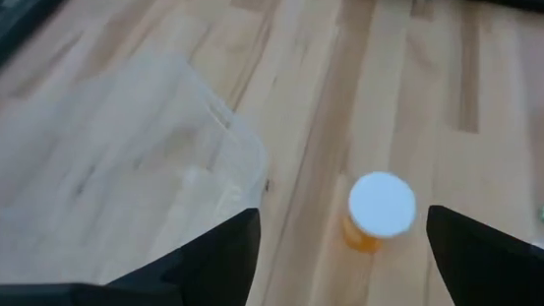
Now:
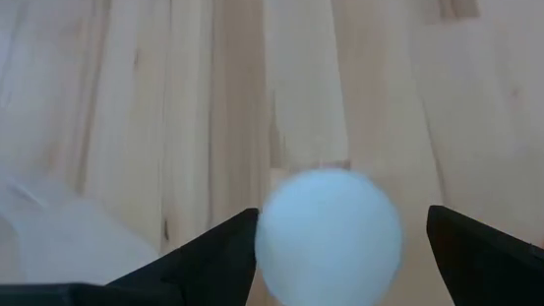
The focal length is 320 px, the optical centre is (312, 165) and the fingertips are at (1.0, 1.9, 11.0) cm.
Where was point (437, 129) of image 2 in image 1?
[437, 184]
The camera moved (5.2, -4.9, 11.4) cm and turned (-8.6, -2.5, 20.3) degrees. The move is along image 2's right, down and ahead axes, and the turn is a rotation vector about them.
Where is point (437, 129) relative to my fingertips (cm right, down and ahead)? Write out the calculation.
Match in image 1: (437, 184)
Lens distortion: small
With the camera's turn undone = (437, 184) rotated by (8.6, 2.5, -20.3) degrees = (445, 88)
Shift in y = 88 - 129 = -41 px
Pixels from centre = 88 - 165 = -77 px
Depth = (focal length · move down - pixels from centre · move ahead) / shift = (320 · (-4.9) - (-77) · 11.4) / (-41) = (-1568 - (-877.8)) / (-41) = -690.2 / (-41) = 16.8 cm
Right of the camera = (x - centre x) · depth / focal length = (437 - 312) · 16.8 / 320 = 6.6 cm
Down from the camera = (y - centre y) · depth / focal length = (129 - 165) · 16.8 / 320 = -1.9 cm
Offset = (right, down, depth) - fingertips = (6.6, -1.9, 16.8) - (1.0, 1.9, 11.0) = (5.6, -3.8, 5.8) cm
Between the fingers? no
